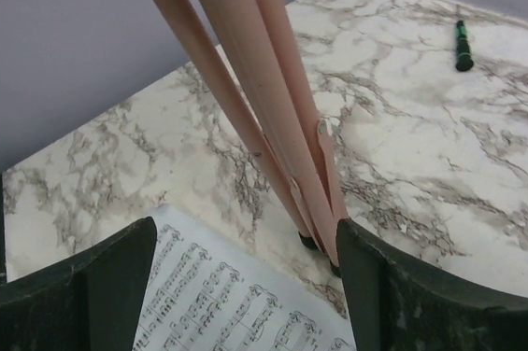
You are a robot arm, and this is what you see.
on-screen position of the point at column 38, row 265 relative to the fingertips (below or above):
below
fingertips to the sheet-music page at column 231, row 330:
21.1 cm
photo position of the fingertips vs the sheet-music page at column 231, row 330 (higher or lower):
higher
